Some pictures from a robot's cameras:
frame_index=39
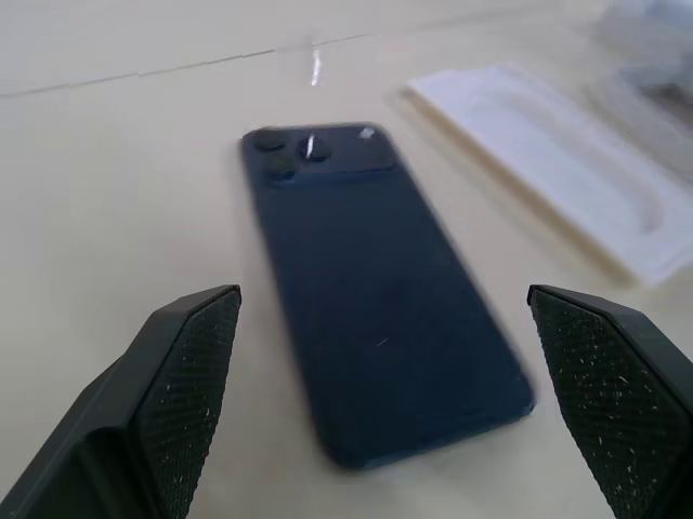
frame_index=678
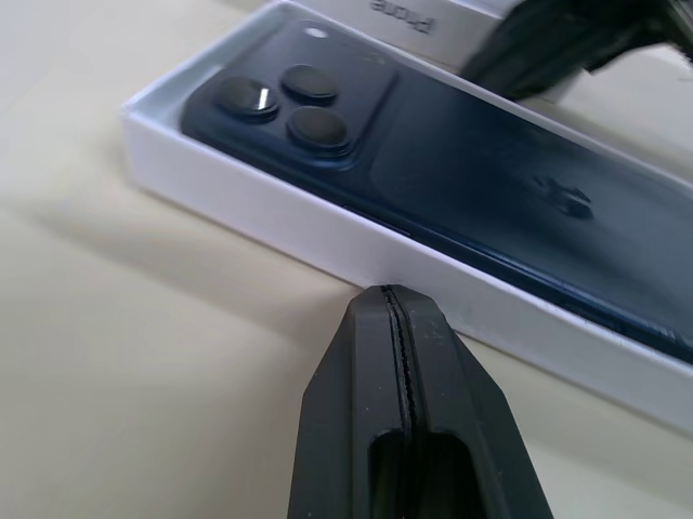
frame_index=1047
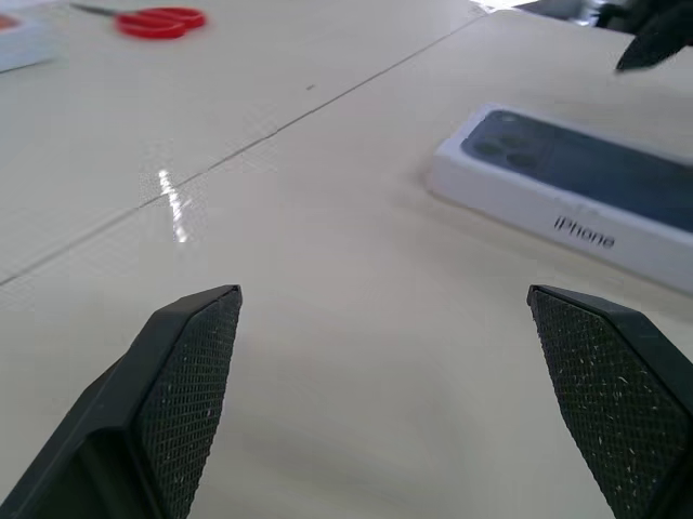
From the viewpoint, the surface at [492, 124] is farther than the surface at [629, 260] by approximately 6 cm.
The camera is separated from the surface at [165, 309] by 8 cm.
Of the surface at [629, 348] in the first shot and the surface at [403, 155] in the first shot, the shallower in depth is the surface at [629, 348] in the first shot.
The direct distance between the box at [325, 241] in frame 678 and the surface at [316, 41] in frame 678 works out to 7 cm.
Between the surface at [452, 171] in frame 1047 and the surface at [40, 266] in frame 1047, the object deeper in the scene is the surface at [452, 171] in frame 1047.
